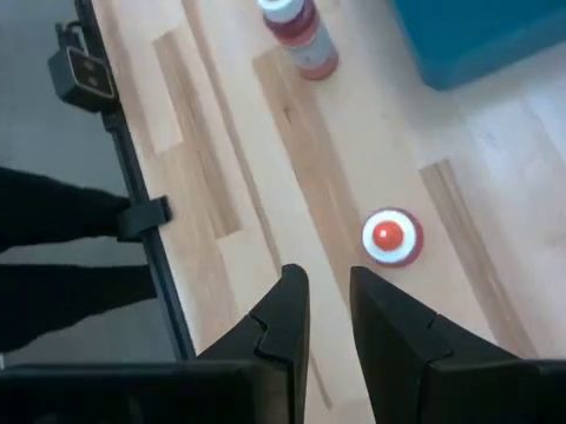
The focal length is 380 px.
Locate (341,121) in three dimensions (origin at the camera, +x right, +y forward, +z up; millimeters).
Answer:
(48, 312, 74)

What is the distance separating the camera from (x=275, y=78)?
1.094 ft

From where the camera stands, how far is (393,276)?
0.293 meters

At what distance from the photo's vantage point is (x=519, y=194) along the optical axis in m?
0.263

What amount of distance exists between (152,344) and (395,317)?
1.415 metres

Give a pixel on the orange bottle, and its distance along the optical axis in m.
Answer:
(392, 237), 0.196 m

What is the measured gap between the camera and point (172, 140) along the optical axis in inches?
14.42

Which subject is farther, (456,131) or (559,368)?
(456,131)

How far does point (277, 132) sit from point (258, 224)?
81 mm

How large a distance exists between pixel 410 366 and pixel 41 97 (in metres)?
2.030

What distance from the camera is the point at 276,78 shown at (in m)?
0.333

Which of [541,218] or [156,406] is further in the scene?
[541,218]

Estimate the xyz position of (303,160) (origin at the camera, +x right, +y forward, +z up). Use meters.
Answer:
(0.017, 0.321, 0.043)

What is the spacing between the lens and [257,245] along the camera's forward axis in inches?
13.14

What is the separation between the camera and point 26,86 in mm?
1738

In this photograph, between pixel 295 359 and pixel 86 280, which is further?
pixel 86 280

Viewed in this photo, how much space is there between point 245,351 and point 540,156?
0.279 m

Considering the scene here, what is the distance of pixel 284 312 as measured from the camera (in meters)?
0.075
